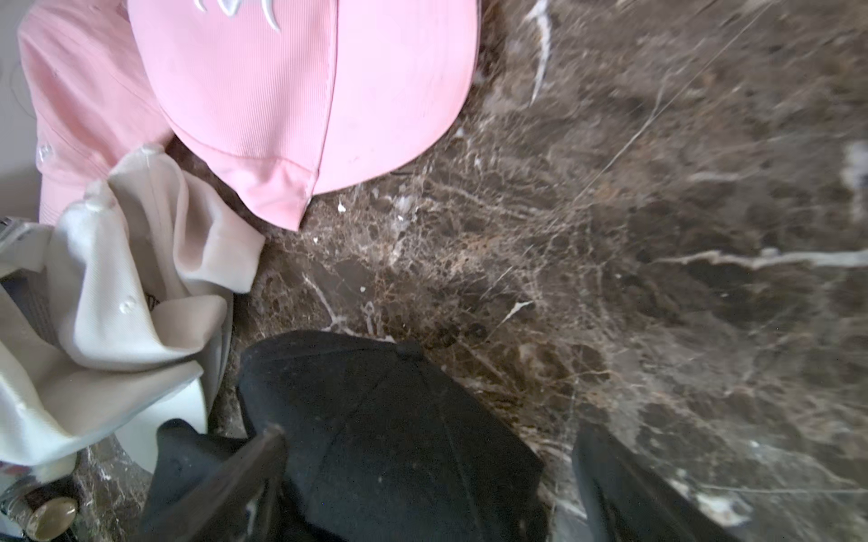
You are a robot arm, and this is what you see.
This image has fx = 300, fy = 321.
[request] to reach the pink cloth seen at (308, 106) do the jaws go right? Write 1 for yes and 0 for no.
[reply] 0
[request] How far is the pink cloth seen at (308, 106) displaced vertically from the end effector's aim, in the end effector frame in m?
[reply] up 0.088 meters
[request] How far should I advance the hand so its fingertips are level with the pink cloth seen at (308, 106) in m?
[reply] approximately 0.137 meters
